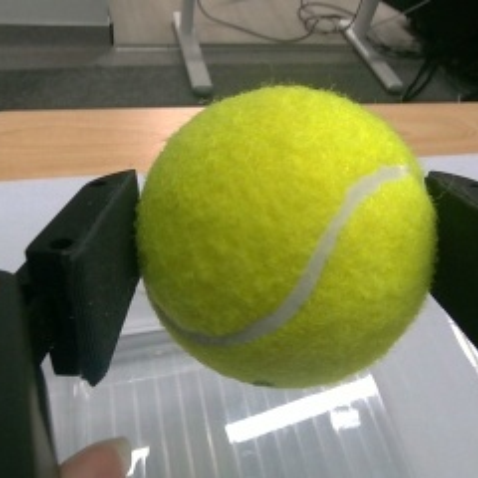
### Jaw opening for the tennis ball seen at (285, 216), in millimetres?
Roughly 66 millimetres.

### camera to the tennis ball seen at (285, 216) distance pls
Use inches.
Roughly 3.2 inches.

